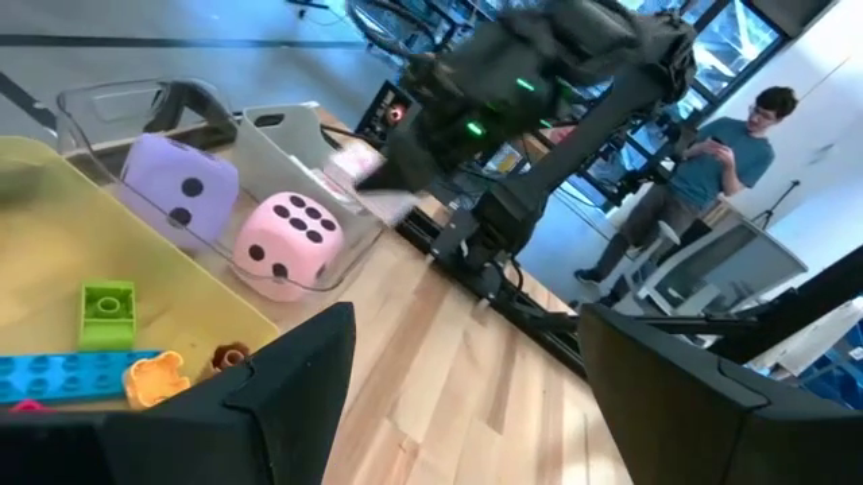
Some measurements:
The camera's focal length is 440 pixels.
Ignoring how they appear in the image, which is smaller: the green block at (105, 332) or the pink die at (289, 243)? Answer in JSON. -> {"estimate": "green block"}
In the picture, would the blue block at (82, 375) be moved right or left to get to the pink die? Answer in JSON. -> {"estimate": "right"}
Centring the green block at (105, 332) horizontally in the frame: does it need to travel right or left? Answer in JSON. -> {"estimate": "right"}
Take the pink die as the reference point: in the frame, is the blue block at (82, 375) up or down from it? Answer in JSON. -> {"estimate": "down"}
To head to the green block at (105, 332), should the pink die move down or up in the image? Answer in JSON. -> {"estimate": "down"}
